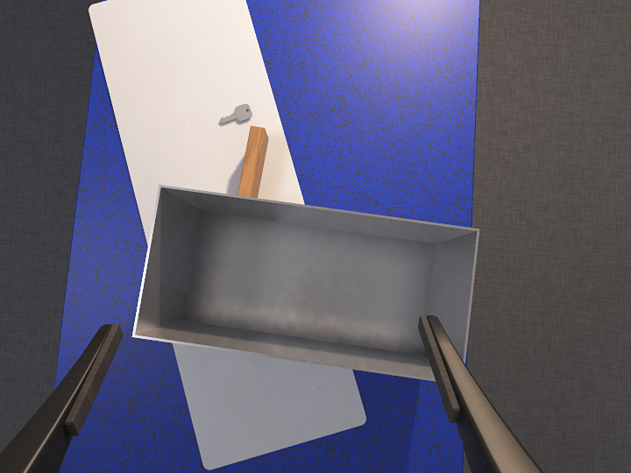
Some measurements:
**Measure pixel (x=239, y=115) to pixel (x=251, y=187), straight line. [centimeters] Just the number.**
11

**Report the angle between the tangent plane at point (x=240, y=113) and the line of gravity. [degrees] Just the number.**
88

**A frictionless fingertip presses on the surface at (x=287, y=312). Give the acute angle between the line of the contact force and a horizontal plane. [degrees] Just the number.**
90

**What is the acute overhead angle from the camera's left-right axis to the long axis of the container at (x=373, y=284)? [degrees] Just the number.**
8

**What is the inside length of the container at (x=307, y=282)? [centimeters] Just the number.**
30

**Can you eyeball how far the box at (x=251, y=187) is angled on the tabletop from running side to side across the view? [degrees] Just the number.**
80

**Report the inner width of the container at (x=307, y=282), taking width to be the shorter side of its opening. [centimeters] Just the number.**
14

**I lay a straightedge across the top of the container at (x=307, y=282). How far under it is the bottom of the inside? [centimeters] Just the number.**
15

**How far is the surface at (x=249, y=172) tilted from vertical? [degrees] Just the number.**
90

